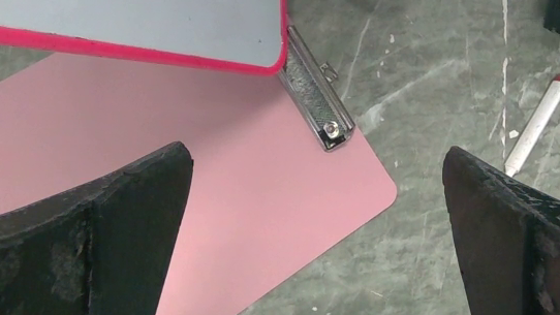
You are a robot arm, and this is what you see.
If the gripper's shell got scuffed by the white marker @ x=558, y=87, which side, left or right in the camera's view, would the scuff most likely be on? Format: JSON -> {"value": "right"}
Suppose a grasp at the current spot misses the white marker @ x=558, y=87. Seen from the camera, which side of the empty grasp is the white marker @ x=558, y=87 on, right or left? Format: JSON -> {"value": "right"}
